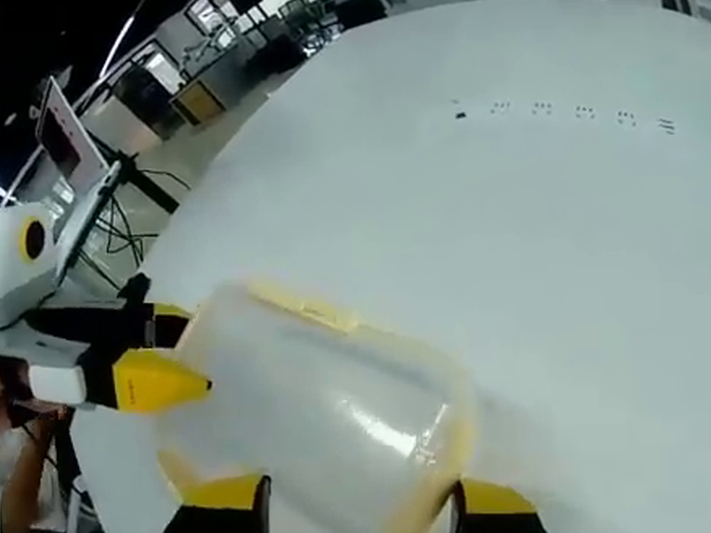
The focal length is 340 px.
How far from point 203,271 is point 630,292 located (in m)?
0.413

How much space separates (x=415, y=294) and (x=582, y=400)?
0.410 ft

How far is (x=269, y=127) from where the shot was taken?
22.05 inches

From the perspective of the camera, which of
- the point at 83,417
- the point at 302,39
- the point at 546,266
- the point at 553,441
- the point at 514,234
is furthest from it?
the point at 302,39

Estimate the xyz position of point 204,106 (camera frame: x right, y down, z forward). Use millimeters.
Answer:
(-2090, -2349, 4138)

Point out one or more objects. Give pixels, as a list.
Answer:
- container [321, 422]
- screen [68, 144]

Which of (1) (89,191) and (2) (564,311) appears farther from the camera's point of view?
(1) (89,191)

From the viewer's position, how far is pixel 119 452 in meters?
0.287

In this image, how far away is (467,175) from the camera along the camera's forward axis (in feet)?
0.868

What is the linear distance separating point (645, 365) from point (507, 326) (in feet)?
0.284

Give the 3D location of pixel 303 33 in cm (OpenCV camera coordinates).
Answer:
(-71.8, -340.6, 404.9)

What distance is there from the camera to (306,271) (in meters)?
0.287

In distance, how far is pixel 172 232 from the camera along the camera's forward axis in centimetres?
51.7

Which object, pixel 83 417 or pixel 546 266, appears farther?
pixel 83 417

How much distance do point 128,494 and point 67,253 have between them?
419 mm

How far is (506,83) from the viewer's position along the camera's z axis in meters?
0.324

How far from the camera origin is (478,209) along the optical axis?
0.239 metres

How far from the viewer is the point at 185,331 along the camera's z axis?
20.5 centimetres
